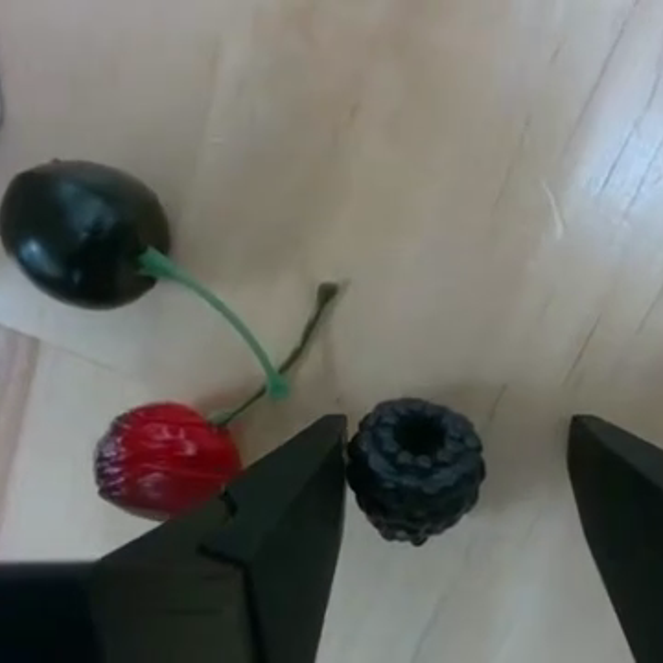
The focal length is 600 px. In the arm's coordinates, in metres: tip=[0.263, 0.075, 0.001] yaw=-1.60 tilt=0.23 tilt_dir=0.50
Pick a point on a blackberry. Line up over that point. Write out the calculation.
Blackberry: at (418, 468)
Where the gripper would land: (461, 441)
Gap right in the picture ≈ -0.007 m
Gap up in the picture ≈ -0.004 m
Picture right, in the arm's axes = (cos(yaw), sin(yaw)) = (cos(-1.60), sin(-1.60)) = (-0.029, -1.000)
Picture up, in the arm's axes = (-sin(yaw), cos(yaw)) = (1.000, -0.029)
Move = gap right × picture right + gap up × picture up = -0.007 × (-0.029, -1.000) + (-0.004) × (1.000, -0.029) = (-0.004, 0.007) m
Goal = tip + move = (0.263, 0.075) + (-0.004, 0.007) = (0.259, 0.082) m
Distance to move = √((-0.004)² + 0.007²) = 0.008 m
Lined up before the move (within 0.02 m)? 0.008 < 0.02, so yes
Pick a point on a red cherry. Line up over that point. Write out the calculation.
Red cherry: at (166, 457)
Where the gripper would land: (461, 441)
Gap right in the picture ≈ -0.053 m
Gap up in the picture ≈ -0.003 m
Picture right, in the arm's axes = (cos(yaw), sin(yaw)) = (cos(-1.60), sin(-1.60)) = (-0.029, -1.000)
Picture up, in the arm's axes = (-sin(yaw), cos(yaw)) = (1.000, -0.029)
Move = gap right × picture right + gap up × picture up = -0.053 × (-0.029, -1.000) + (-0.003) × (1.000, -0.029) = (-0.001, 0.053) m
Goal = tip + move = (0.263, 0.075) + (-0.001, 0.053) = (0.262, 0.128) m
Distance to move = √((-0.001)² + 0.053²) = 0.053 m
Lined up before the move (within 0.02 m)? 0.053 ≥ 0.02, so no
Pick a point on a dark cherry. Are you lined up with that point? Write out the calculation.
Dark cherry: at (81, 234)
Where the gripper would land: (461, 441)
Gap right in the picture ≈ -0.063 m
Gap up in the picture ≈ 0.037 m
Picture right, in the arm's axes = (cos(yaw), sin(yaw)) = (cos(-1.60), sin(-1.60)) = (-0.029, -1.000)
Picture up, in the arm's axes = (-sin(yaw), cos(yaw)) = (1.000, -0.029)
Move = gap right × picture right + gap up × picture up = -0.063 × (-0.029, -1.000) + 0.037 × (1.000, -0.029) = (0.039, 0.062) m
Goal = tip + move = (0.263, 0.075) + (0.039, 0.062) = (0.302, 0.137) m
Distance to move = √(0.039² + 0.062²) = 0.073 m
Lined up (within 0.02 m)? 0.073 ≥ 0.02, so no
